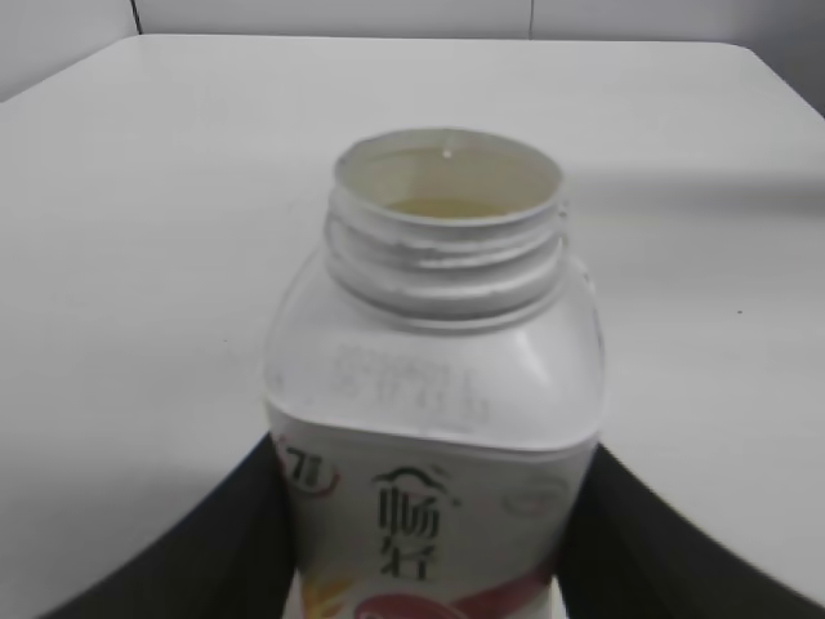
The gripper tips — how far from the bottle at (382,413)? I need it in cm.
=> About 3.7 cm
